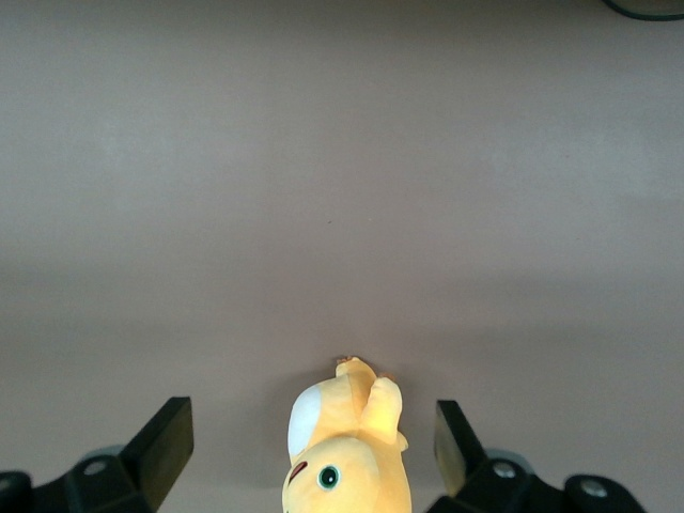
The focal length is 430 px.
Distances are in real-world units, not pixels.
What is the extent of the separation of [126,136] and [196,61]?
0.124 meters

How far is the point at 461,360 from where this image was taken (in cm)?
54.1

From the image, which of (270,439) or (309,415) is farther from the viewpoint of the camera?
(270,439)

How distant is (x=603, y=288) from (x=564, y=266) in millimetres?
57

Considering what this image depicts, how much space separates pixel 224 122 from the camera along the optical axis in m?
0.513

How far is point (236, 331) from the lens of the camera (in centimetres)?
54.1

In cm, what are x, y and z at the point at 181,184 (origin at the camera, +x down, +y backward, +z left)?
(-8.5, -52.2, 20.5)

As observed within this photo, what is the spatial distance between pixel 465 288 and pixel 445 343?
0.076 meters

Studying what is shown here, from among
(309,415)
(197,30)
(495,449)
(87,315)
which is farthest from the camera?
(495,449)

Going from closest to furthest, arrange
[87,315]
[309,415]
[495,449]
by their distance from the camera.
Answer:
[309,415]
[87,315]
[495,449]

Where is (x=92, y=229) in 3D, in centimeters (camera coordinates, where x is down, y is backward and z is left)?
(-3.0, -53.2, 31.9)

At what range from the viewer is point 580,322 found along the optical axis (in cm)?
53.7

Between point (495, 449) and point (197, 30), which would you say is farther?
point (495, 449)

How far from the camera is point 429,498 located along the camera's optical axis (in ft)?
2.003

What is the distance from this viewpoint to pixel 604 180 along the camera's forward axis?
1.703ft

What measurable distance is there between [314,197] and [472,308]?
0.242 meters

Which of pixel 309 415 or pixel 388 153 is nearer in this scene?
pixel 309 415

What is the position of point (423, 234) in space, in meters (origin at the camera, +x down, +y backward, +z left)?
(-0.023, -0.524, -0.093)

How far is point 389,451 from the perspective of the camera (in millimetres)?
434

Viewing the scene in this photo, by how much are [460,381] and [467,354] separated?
3.6 cm

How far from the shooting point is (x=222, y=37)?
1.650ft

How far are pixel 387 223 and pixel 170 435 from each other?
42.1cm

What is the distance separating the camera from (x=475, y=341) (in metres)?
0.539
